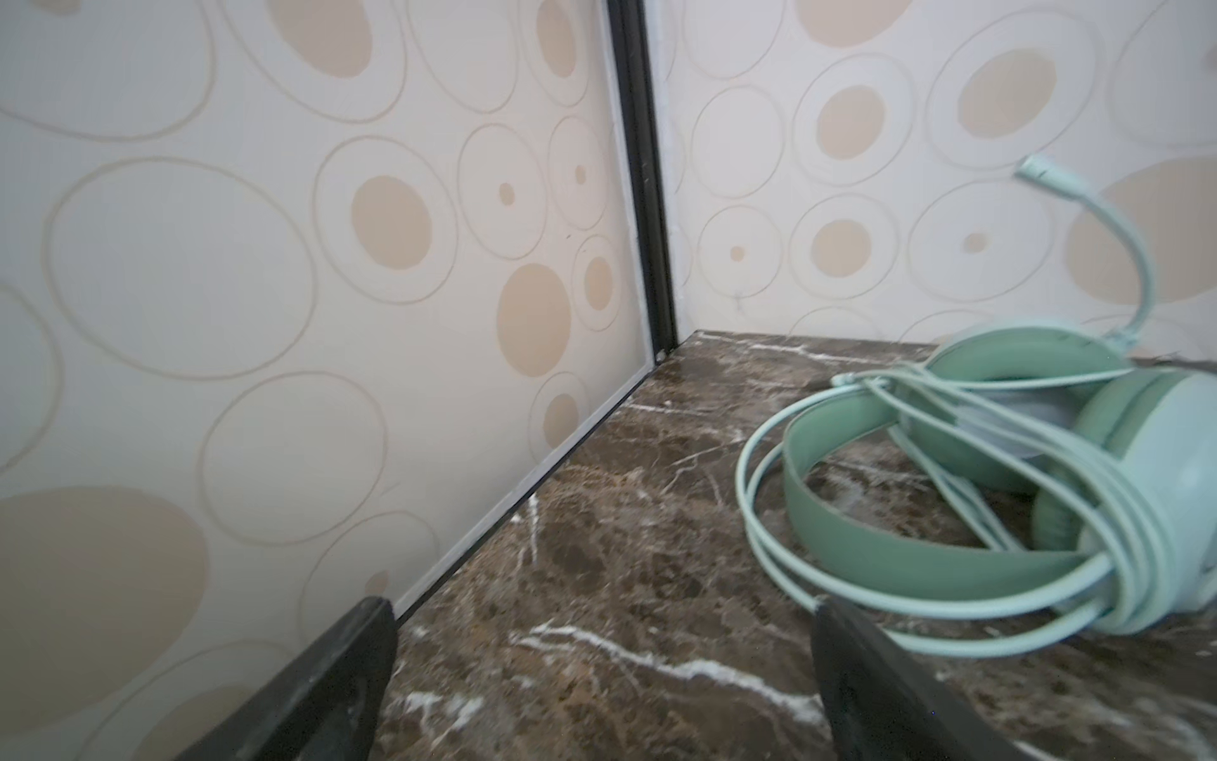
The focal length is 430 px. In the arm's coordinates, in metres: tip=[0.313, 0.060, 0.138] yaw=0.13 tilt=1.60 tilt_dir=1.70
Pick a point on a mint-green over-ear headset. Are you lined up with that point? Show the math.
Mint-green over-ear headset: pixel (1020, 394)
Spot straight below the gripper: below the image
Gap right in the image ≈ 0.223 m
Gap up in the image ≈ 0.140 m
Image right, in the arm's axes = (cos(yaw), sin(yaw)) = (cos(0.13), sin(0.13)) = (0.992, 0.130)
Image up, in the arm's axes = (-sin(yaw), cos(yaw)) = (-0.130, 0.992)
Move = gap right × image right + gap up × image up = 0.223 × (0.992, 0.130) + 0.140 × (-0.130, 0.992) = (0.203, 0.168) m
Target = tip + move = (0.313, 0.060) + (0.203, 0.168) = (0.516, 0.228) m
Length of the move = √(0.203² + 0.168²) = 0.264 m
Lined up (within 0.02 m)? 0.264 ≥ 0.02, so no
